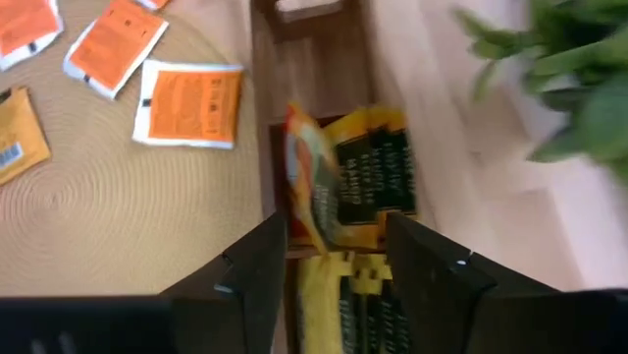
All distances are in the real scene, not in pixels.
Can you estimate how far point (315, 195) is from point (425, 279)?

8.6cm

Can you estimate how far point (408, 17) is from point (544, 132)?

12.5cm

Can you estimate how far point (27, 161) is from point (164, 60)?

14.0cm

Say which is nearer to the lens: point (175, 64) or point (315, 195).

point (315, 195)

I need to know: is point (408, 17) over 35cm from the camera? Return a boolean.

false

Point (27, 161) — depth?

25.8cm

